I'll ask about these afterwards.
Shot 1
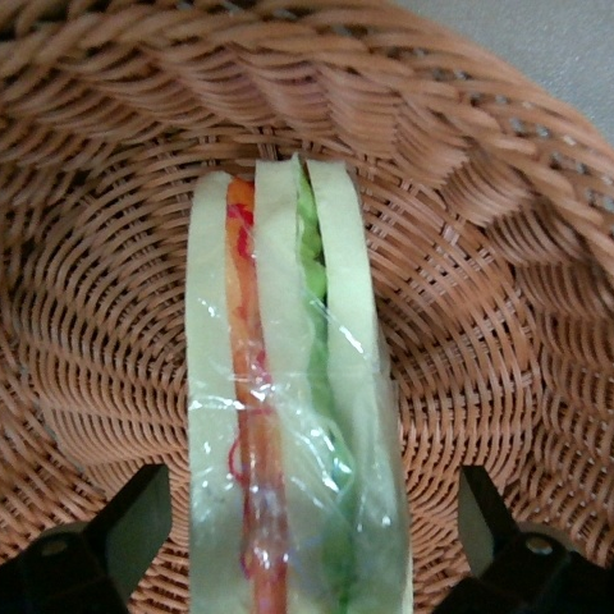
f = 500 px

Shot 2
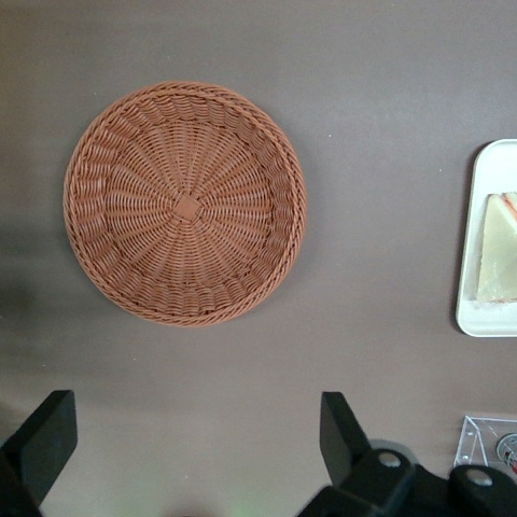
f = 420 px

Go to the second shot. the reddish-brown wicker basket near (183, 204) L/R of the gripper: left
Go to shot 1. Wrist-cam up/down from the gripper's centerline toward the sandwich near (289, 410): up
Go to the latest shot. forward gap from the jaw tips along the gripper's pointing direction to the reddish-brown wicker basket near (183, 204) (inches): 15.5
